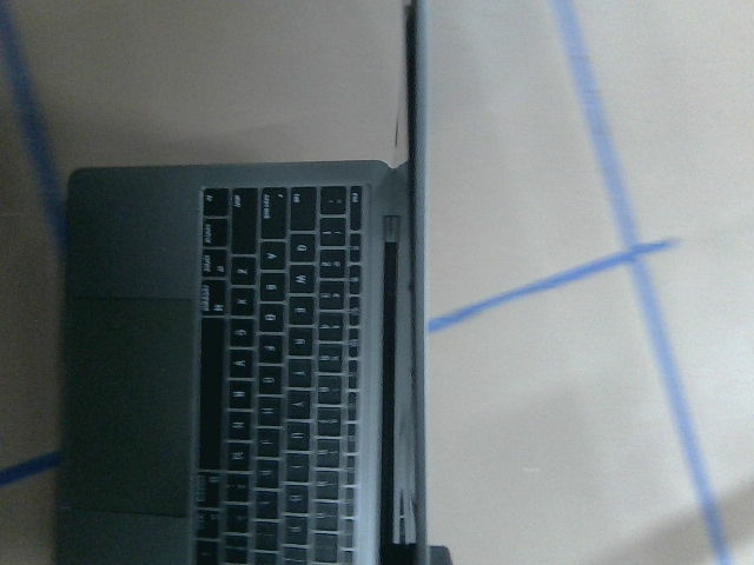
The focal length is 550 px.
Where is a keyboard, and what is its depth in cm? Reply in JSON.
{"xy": [280, 261], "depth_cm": 27.8}
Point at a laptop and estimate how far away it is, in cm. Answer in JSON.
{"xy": [244, 328], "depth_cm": 28.0}
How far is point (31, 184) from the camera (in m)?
0.36
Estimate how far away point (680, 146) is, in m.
0.45
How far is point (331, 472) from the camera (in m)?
0.27
